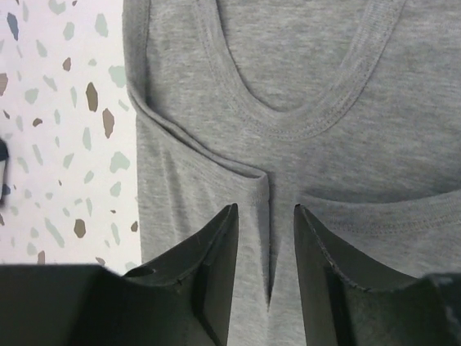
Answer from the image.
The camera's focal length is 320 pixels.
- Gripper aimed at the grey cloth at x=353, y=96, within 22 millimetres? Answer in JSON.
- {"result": false}
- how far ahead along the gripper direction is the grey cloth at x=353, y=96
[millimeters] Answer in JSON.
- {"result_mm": 44}
